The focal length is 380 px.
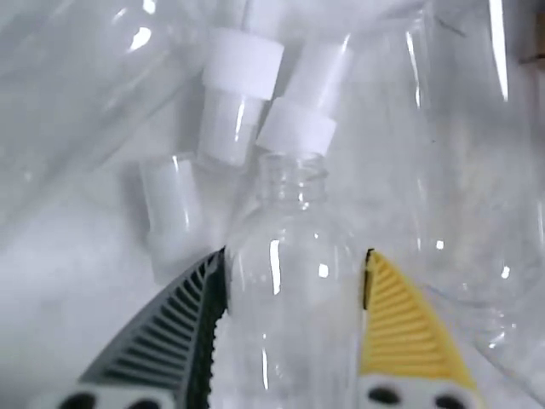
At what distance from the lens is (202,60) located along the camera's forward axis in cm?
14.0

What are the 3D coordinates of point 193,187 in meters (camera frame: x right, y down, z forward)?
(-0.030, -0.007, 0.144)

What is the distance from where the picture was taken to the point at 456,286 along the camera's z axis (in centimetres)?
16.3

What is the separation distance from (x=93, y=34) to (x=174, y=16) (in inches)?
1.16

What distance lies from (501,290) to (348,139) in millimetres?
95

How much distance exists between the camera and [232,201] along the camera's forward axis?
14.9 centimetres

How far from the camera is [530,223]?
163 millimetres

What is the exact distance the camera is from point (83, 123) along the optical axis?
0.14 metres

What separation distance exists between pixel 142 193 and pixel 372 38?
0.342 feet

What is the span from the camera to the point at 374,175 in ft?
0.50

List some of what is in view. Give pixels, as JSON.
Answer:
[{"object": "clear bottle", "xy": [289, 324]}]

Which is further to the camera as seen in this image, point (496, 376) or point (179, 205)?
point (496, 376)

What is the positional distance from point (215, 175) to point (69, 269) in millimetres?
66

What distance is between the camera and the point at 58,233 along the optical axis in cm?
14.4

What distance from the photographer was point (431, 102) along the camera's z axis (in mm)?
150

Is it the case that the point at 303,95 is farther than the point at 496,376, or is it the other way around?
the point at 496,376

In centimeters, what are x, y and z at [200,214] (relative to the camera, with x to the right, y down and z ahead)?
(-2.8, 0.3, 14.7)
